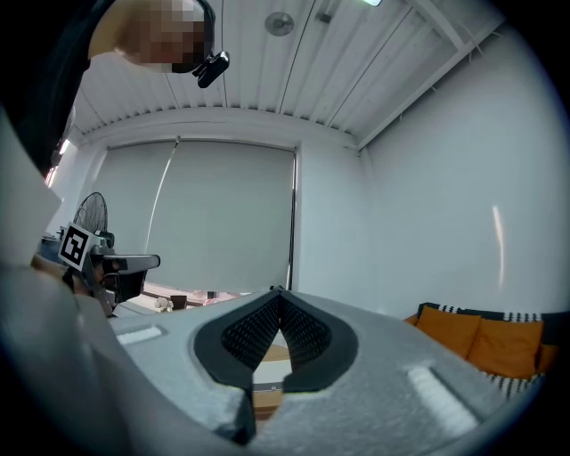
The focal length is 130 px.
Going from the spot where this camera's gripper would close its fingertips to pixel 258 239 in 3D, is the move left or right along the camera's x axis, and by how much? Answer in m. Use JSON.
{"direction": "left", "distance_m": 0.274}

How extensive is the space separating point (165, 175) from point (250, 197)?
3.867ft

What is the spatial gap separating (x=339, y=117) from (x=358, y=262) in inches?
75.47

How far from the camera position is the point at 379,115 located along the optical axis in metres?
1.21

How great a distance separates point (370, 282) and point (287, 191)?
158.0 cm

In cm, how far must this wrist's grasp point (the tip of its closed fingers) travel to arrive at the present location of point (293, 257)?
145.9

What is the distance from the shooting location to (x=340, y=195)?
5.157ft

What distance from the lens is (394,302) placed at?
1.12 m

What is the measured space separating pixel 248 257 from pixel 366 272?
1.44 m

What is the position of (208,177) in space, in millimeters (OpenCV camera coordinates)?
(-905, -583, 1455)

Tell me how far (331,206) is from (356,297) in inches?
45.01

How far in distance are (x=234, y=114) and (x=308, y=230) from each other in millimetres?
1704

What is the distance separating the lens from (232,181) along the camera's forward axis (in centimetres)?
151.7

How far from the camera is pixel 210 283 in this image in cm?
128.1

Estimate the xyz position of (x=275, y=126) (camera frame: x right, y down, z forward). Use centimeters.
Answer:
(-10.2, -126.1, 146.9)

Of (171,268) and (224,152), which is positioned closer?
(171,268)

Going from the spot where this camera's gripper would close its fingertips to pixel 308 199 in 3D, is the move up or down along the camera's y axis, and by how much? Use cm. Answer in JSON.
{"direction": "up", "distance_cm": 35.0}

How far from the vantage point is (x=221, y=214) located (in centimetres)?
142.8

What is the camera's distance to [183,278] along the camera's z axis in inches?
47.78

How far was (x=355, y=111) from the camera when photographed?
131.1 centimetres

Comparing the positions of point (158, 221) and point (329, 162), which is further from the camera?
point (329, 162)

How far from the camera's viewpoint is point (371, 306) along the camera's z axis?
4.551ft

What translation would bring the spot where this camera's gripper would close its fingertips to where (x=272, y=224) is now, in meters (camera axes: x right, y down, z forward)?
(-0.118, -0.064, 1.446)

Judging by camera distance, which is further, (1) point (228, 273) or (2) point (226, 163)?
(2) point (226, 163)

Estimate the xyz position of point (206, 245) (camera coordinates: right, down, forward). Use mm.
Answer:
(-841, 212, 1335)
